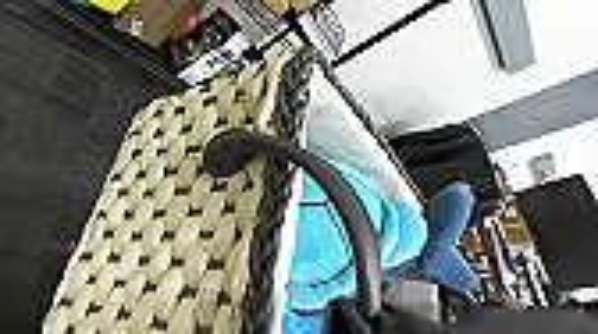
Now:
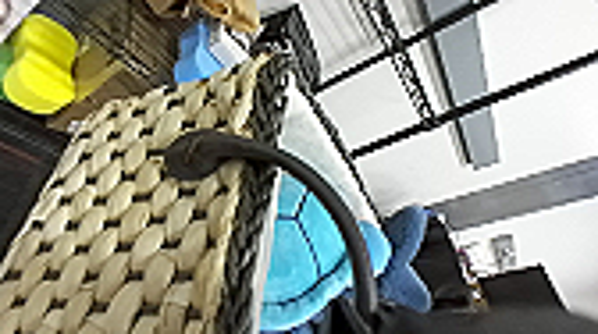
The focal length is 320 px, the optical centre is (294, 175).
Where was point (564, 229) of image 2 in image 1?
out of view
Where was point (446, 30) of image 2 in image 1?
out of view
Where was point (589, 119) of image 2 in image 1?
out of view
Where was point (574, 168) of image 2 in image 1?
out of view
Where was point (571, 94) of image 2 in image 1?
out of view
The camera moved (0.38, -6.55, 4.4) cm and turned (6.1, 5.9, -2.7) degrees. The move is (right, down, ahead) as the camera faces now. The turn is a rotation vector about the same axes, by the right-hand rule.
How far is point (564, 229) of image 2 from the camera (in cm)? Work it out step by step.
Same point in image 1: out of view, so can't triangulate
Estimated depth ~ 155.4 cm
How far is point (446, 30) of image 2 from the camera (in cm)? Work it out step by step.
Same point in image 1: out of view, so can't triangulate
Estimated depth ~ 68.7 cm
